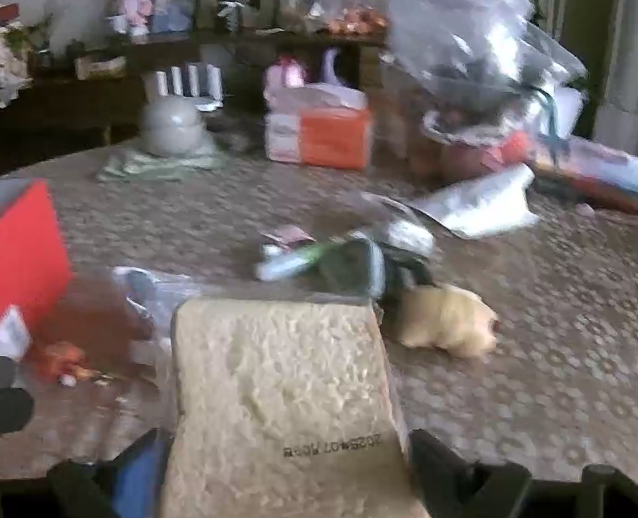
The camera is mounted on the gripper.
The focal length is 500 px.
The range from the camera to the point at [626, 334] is 38.8 cm.
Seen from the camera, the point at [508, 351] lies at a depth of 36.9 cm.
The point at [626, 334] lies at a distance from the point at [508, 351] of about 13.2 cm.
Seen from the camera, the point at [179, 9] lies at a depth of 194.0 cm.
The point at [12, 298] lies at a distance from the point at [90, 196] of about 28.2 cm.
